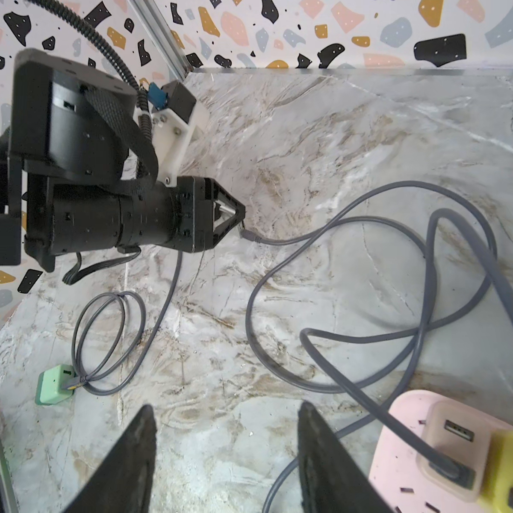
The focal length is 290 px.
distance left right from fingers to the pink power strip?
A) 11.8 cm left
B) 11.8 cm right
B

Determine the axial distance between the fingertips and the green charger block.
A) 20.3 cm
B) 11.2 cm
A

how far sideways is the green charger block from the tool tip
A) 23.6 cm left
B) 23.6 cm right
A

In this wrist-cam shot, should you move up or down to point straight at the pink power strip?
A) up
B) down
B

